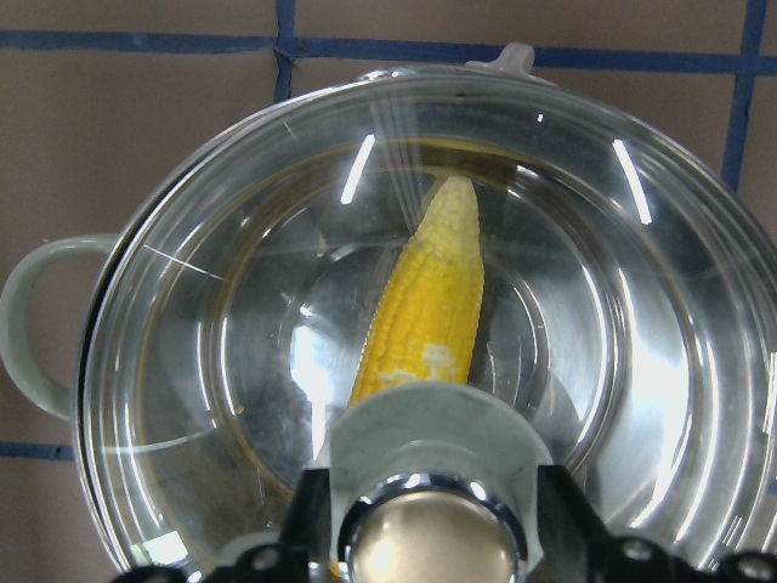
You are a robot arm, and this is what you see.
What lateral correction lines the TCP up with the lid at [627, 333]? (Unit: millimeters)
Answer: Roughly 95 mm right for the lid at [627, 333].
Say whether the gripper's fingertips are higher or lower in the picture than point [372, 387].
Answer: In the picture, the gripper's fingertips appear lower than point [372, 387].
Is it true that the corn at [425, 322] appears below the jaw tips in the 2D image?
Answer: No.
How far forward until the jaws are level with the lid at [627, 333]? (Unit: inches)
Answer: Still 4 in.
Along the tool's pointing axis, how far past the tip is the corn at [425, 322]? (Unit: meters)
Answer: 0.07 m from the fingertips.
